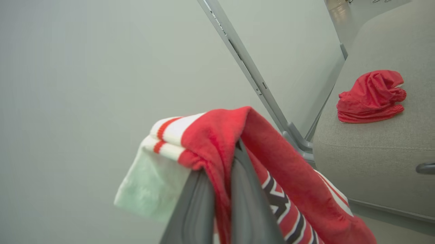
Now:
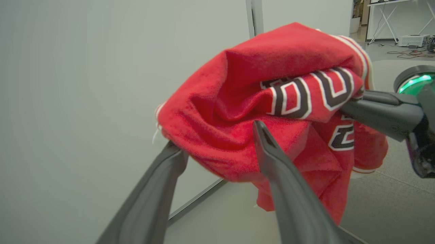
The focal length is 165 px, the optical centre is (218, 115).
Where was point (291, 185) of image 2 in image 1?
on the gripper
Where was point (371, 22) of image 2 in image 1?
out of view
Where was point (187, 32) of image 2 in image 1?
[183, 89]
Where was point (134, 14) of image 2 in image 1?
[134, 98]
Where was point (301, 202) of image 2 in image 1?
on the gripper
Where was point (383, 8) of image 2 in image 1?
out of view
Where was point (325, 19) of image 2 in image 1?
[299, 9]
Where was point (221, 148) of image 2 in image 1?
moved
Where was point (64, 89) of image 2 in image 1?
[103, 188]
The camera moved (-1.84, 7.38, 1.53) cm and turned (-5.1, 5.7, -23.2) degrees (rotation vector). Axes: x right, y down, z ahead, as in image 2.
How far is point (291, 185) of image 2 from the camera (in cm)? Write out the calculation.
Same point in image 1: it moves with the camera, so can't triangulate
Estimated depth ≈ 6.4 cm
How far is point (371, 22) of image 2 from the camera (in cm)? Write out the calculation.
Same point in image 1: out of view, so can't triangulate
Estimated depth ≈ 298.8 cm
